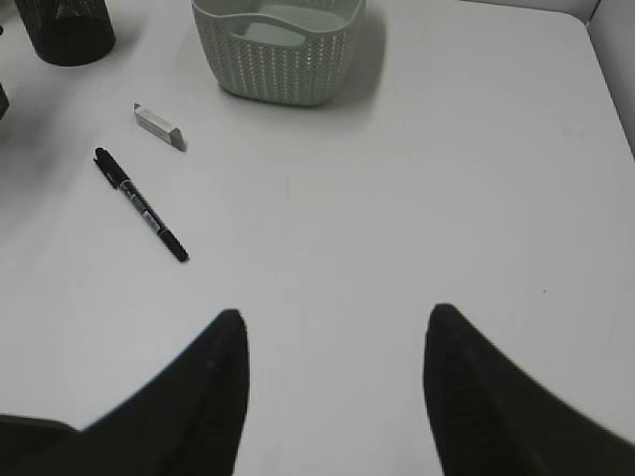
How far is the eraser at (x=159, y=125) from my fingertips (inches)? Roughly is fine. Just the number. 16
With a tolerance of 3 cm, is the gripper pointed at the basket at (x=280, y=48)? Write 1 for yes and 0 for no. 0
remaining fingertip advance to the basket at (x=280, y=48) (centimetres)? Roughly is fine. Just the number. 38
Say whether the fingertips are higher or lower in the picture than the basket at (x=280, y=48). lower
